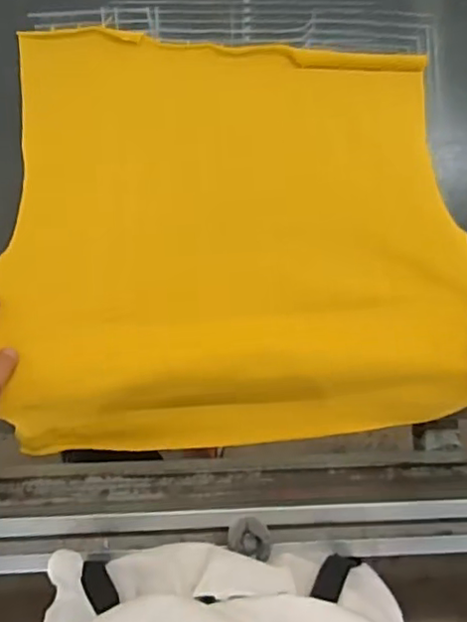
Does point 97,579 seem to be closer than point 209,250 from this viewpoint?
Yes

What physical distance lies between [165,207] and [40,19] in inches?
9.07

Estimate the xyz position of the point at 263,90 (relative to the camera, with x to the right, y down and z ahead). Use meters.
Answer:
(0.030, -0.220, 0.584)

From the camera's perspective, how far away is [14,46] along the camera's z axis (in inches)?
22.69

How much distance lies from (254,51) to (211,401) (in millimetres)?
351

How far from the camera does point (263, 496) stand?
1.979ft

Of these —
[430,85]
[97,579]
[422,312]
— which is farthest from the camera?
[430,85]

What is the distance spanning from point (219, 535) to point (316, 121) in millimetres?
413

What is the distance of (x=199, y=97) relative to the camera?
57.9 cm

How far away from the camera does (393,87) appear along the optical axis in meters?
0.596

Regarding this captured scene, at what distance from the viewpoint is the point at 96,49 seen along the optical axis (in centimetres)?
57.2

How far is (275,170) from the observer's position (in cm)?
58.8

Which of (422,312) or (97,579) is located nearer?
(97,579)

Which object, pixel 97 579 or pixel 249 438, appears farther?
pixel 249 438

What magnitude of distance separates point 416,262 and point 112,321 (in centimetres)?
29.1

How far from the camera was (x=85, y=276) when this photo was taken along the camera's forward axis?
1.853ft

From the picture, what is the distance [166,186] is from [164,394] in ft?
0.661

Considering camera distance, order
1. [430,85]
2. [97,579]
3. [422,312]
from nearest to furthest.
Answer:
1. [97,579]
2. [422,312]
3. [430,85]

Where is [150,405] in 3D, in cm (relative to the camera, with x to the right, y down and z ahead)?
(-8.0, 8.9, 57.8)

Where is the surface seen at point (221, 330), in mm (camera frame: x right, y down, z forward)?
(-13, 18, 592)

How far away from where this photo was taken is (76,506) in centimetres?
59.7

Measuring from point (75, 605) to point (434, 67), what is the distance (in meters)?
0.629

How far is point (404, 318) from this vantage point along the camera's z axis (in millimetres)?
560
